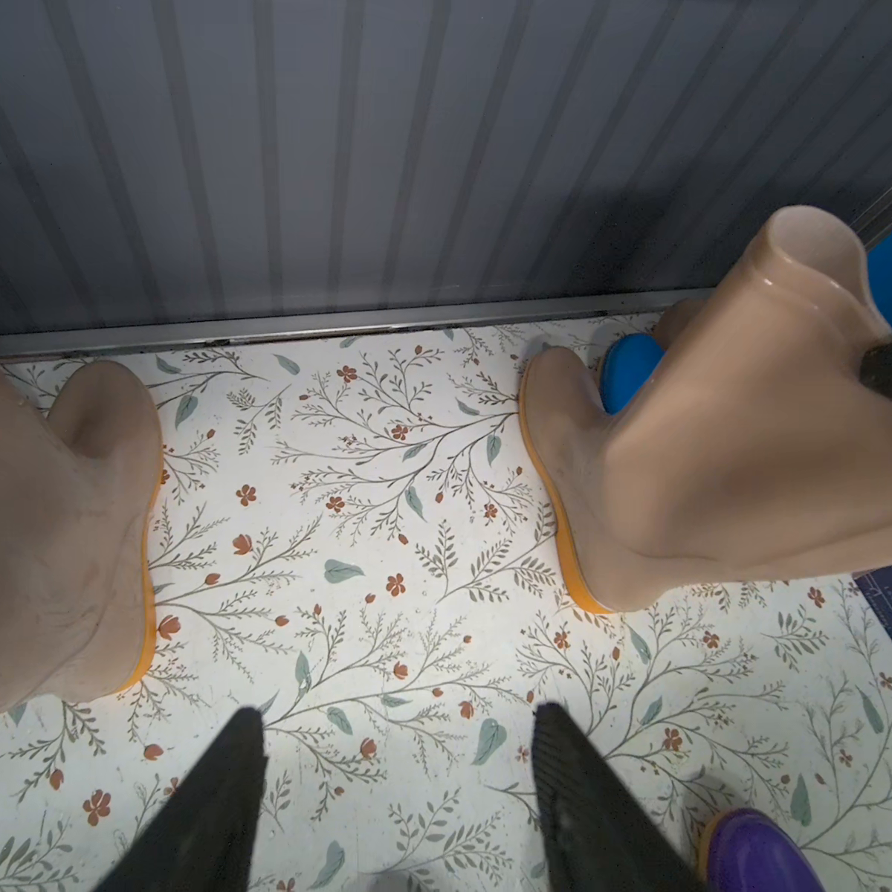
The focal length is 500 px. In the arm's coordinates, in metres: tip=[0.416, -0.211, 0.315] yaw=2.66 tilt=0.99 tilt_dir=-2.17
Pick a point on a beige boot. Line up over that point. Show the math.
Beige boot: at (759, 472)
Where the gripper would land: (320, 741)
Error right in the picture ≈ 0.225 m
Error up in the picture ≈ 0.120 m
Picture right, in the arm's axes = (cos(yaw), sin(yaw)) = (cos(2.66), sin(2.66)) = (-0.886, 0.463)
Picture up, in the arm's axes = (-sin(yaw), cos(yaw)) = (-0.463, -0.886)
Move = error right × picture right + error up × picture up = 0.225 × (-0.886, 0.463) + 0.120 × (-0.463, -0.886) = (-0.255, -0.002) m
New position = tip + move = (0.416, -0.211) + (-0.255, -0.002) = (0.161, -0.213) m
Length of the move = √((-0.255)² + (-0.002)²) = 0.255 m
Lined up to begin with (within 0.02 m)? 0.255 ≥ 0.02, so no
